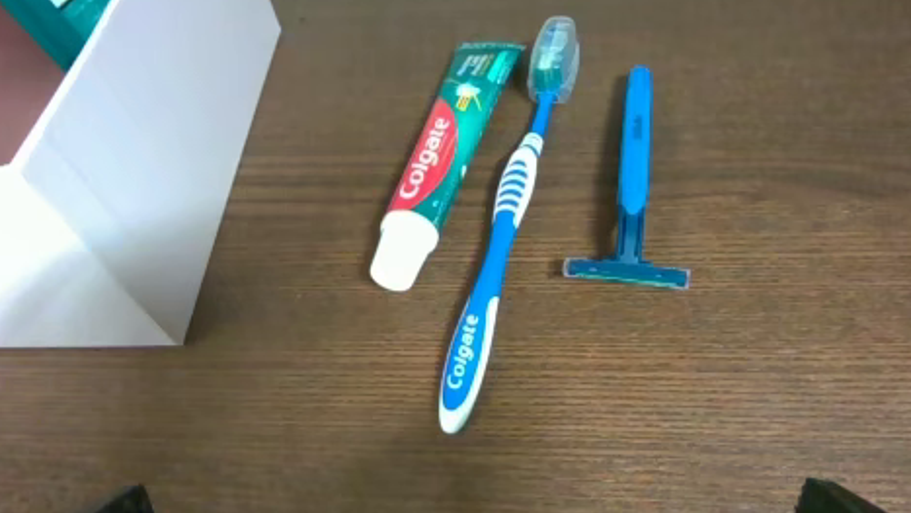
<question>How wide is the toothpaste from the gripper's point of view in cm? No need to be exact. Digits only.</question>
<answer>2</answer>
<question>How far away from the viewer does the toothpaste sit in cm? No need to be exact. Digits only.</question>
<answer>29</answer>
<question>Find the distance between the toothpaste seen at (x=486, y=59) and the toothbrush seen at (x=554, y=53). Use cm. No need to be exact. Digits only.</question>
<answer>3</answer>
